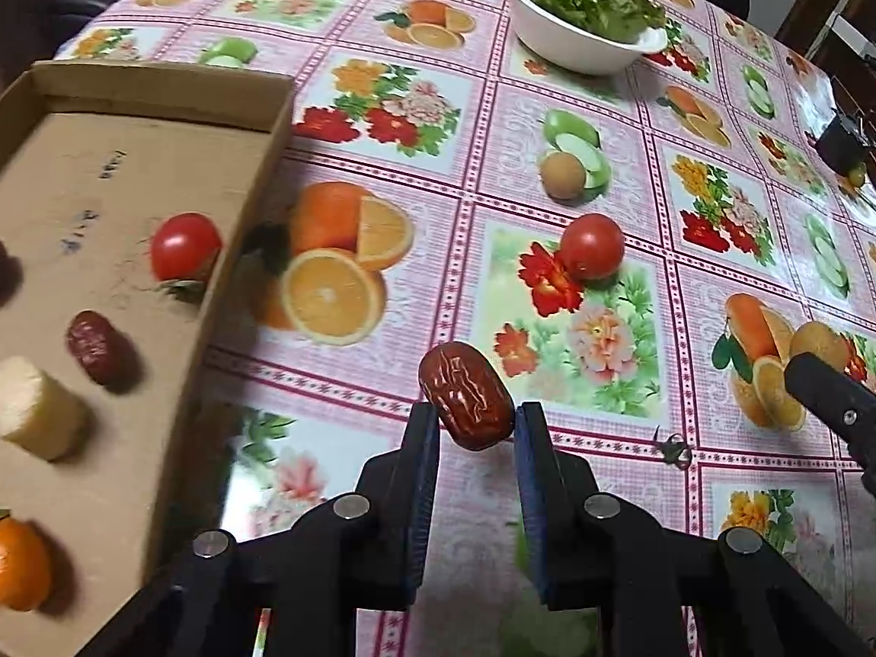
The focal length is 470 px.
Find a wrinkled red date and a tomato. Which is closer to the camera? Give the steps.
Wrinkled red date: at (458, 379), depth: about 12.0 cm
Tomato: at (593, 241), depth: about 21.7 cm
Compare the depths: 12.0 < 21.7
Closer to the camera: wrinkled red date
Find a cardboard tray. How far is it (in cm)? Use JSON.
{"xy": [85, 155], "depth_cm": 19.0}
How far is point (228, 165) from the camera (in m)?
0.214
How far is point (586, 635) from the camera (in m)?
0.140
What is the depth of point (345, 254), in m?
0.208
